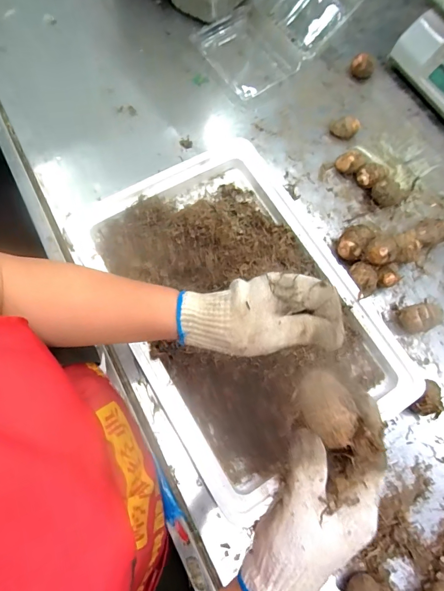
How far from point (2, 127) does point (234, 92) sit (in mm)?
370

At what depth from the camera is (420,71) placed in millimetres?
614

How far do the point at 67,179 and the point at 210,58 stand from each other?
34.3cm

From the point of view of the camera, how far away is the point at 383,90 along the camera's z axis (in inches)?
25.60

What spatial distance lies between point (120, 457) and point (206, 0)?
0.716 metres

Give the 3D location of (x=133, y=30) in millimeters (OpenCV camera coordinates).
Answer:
(-161, -481, 648)

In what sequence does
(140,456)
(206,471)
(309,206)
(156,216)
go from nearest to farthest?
(140,456) → (206,471) → (156,216) → (309,206)

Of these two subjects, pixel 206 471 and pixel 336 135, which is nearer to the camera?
pixel 206 471

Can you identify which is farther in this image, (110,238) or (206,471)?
(110,238)

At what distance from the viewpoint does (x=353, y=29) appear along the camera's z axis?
686 millimetres

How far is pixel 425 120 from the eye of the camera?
635 mm

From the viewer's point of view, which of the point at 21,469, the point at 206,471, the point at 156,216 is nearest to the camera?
the point at 21,469

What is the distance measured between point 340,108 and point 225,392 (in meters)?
0.527

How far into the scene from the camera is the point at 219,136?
587 millimetres

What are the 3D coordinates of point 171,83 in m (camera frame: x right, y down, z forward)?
(-0.087, -0.367, 0.617)

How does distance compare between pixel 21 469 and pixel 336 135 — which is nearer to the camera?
pixel 21 469

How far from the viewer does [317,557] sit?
0.242 m

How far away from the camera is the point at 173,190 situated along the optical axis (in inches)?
20.51

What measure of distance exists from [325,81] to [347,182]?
0.215 meters

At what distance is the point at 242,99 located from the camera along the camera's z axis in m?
0.618

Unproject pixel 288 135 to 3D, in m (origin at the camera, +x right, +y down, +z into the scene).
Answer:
(0.114, -0.273, 0.608)

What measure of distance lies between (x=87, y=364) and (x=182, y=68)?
1.756 ft

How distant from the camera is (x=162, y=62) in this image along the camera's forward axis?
0.628 m
